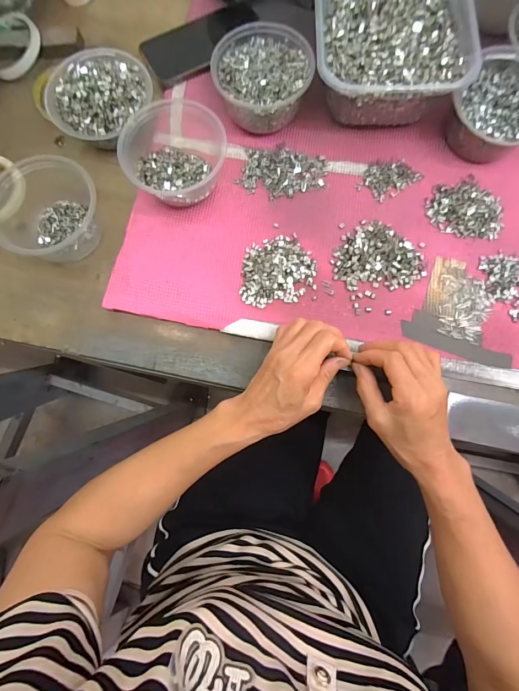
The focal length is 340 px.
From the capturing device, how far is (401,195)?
1.352 ft

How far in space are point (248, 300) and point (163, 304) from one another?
98 millimetres

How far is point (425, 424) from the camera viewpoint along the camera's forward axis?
0.29 metres

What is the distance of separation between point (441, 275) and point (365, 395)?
180mm

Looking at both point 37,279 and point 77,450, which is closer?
point 37,279

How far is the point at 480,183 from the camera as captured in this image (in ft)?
1.37

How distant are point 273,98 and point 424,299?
284mm

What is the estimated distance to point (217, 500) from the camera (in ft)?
1.74

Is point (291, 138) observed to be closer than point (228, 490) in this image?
Yes

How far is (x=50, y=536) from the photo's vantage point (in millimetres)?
301

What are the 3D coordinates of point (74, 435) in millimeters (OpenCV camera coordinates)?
(-530, 258, 974)

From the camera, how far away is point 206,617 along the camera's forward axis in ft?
0.80

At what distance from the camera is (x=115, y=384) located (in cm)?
104.0

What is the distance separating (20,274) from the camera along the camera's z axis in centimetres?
40.7

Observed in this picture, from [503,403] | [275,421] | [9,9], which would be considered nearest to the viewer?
[275,421]

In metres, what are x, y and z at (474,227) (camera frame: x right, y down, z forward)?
(0.251, -0.138, 0.398)

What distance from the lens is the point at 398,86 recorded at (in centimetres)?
36.1

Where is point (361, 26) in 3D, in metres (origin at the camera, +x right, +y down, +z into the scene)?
(0.117, -0.368, 0.392)

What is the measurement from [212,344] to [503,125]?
16.12 inches

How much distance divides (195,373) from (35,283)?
22.1cm

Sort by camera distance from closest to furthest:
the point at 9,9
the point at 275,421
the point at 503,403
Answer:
the point at 275,421 < the point at 503,403 < the point at 9,9

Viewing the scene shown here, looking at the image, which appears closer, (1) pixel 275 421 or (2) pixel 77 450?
(1) pixel 275 421

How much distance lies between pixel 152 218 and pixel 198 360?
0.594 ft
